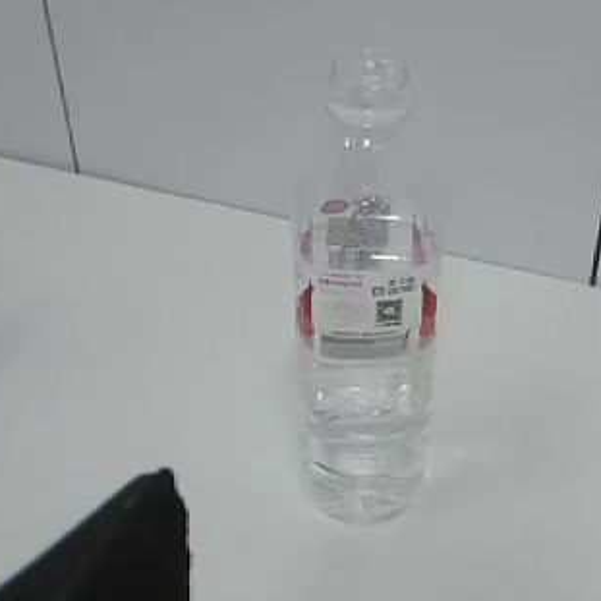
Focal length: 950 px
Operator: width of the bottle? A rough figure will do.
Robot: 6cm
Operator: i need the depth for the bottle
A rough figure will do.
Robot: 39cm
